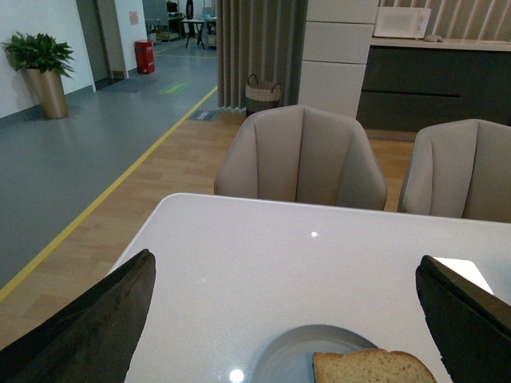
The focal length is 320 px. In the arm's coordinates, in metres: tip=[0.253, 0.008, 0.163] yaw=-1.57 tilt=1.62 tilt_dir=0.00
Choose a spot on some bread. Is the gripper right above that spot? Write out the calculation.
Bread: pixel (371, 365)
Where the gripper would land: below the image
Gap right in the image ≈ 0.145 m
Gap up in the image ≈ 0.169 m
Image right, in the arm's axes = (cos(yaw), sin(yaw)) = (cos(-1.57), sin(-1.57)) = (0.001, -1.000)
Image up, in the arm's axes = (-sin(yaw), cos(yaw)) = (1.000, 0.001)
Move = gap right · image right + gap up · image up = 0.145 · (0.001, -1.000) + 0.169 · (1.000, 0.001) = (0.169, -0.145) m
Target = tip + move = (0.253, 0.008) + (0.169, -0.145) = (0.422, -0.137) m
Length of the move = √(0.169² + (-0.145)²) = 0.223 m
Lined up (within 0.02 m)? 0.223 ≥ 0.02, so no
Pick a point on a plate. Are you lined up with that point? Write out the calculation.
Plate: pixel (284, 362)
Where the gripper would land: below the image
Gap right in the image ≈ 0.042 m
Gap up in the image ≈ 0.193 m
Image right, in the arm's axes = (cos(yaw), sin(yaw)) = (cos(-1.57), sin(-1.57)) = (0.001, -1.000)
Image up, in the arm's axes = (-sin(yaw), cos(yaw)) = (1.000, 0.001)
Move = gap right · image right + gap up · image up = 0.042 · (0.001, -1.000) + 0.193 · (1.000, 0.001) = (0.193, -0.042) m
Target = tip + move = (0.253, 0.008) + (0.193, -0.042) = (0.446, -0.034) m
Length of the move = √(0.193² + (-0.042)²) = 0.198 m
Lined up (within 0.02 m)? 0.198 ≥ 0.02, so no
